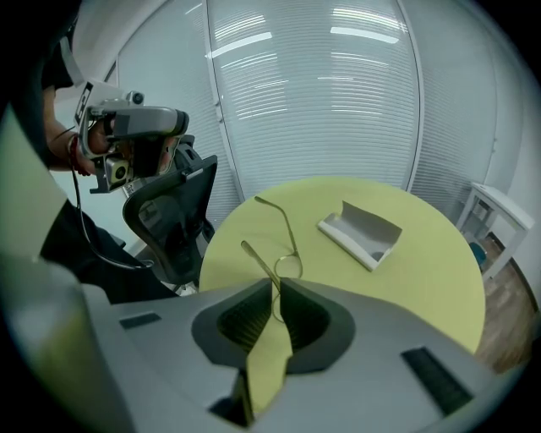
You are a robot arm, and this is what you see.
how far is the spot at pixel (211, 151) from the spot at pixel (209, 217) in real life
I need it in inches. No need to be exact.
20 inches
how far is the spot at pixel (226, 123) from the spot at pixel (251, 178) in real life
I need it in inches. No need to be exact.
14 inches
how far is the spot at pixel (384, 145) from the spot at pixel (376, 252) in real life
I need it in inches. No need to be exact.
26 inches
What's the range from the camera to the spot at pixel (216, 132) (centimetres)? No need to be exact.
62 centimetres
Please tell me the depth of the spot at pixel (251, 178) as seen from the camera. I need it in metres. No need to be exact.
0.76 metres
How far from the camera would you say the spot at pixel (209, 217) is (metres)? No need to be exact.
0.97 metres
